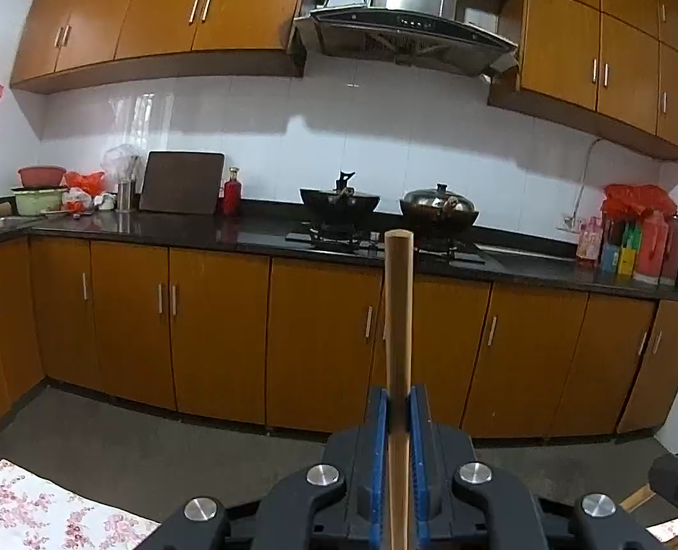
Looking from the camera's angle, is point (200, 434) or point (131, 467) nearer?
point (131, 467)

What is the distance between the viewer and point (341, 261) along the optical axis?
126.6cm

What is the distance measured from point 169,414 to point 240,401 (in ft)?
1.19

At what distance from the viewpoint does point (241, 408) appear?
4.646ft

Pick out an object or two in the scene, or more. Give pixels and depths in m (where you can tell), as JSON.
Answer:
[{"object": "stove", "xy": [353, 243], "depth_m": 1.376}, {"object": "wooden chopstick", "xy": [398, 343]}]

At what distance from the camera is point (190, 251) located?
1274 mm

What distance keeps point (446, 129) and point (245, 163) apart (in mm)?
933

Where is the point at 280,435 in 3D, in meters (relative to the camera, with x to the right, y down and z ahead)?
(-0.244, 0.621, 1.455)

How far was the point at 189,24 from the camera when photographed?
4.215 feet

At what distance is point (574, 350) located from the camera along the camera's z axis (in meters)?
1.30

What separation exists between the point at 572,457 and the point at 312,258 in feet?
4.41

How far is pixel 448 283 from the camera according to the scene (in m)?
1.27

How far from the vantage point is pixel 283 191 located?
177.1 centimetres

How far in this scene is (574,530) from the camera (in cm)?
5.4

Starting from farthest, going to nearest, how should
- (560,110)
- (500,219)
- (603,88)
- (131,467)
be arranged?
(500,219)
(560,110)
(603,88)
(131,467)

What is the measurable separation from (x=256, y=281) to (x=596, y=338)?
1.28 metres

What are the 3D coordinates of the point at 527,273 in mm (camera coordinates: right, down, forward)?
(659, -10, 1286)

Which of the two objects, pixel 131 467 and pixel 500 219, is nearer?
pixel 131 467
